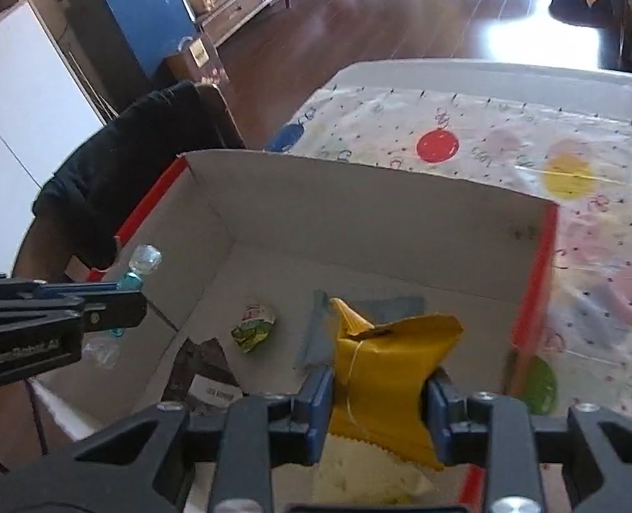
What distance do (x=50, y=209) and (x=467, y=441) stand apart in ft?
2.00

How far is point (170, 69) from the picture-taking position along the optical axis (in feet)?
6.85

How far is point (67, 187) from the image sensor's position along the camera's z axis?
1.833ft

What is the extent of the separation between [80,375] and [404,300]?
0.24 m

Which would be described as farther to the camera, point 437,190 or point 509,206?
point 437,190

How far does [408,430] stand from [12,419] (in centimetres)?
180.0

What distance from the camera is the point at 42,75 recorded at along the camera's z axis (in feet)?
5.05

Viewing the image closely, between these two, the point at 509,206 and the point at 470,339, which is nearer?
the point at 509,206

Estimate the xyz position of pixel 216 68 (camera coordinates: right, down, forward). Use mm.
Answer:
(-521, -938, 2202)

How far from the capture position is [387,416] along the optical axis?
135 millimetres

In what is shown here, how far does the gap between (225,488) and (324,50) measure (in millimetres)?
2517

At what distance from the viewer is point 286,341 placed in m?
0.34

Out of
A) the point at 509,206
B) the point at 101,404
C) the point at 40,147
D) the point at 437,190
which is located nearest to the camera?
the point at 509,206

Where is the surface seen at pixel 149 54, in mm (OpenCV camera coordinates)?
(-804, -935, 1967)

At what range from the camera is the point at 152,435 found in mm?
78

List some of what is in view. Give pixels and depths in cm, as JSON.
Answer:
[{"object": "spotted tablecloth", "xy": [609, 151], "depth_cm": 35.7}, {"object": "crinkled yellow foil snack bag", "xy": [389, 366], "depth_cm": 13.6}]

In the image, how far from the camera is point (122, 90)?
2.12m

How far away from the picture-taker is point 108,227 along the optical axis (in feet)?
1.97
